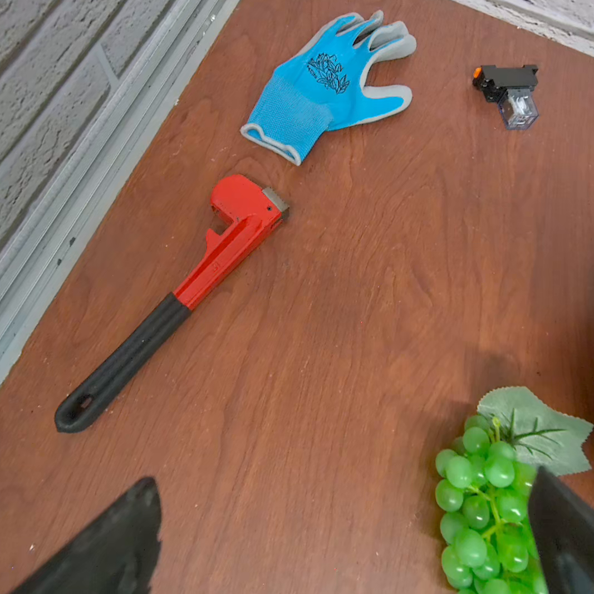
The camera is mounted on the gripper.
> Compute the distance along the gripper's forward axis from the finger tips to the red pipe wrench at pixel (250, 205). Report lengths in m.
Still 0.248 m.
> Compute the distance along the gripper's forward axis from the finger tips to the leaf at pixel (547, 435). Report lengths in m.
Still 0.128 m.
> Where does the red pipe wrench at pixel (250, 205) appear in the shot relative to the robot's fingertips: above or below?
The red pipe wrench at pixel (250, 205) appears above the robot's fingertips in the shot.
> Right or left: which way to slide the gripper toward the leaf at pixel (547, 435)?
Easy: right.
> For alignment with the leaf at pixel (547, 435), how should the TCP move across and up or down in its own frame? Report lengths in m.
It's 0.142 m right and 0.130 m down in the gripper's frame.
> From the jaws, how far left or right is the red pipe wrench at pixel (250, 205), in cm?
My estimate is 8.4 cm left.
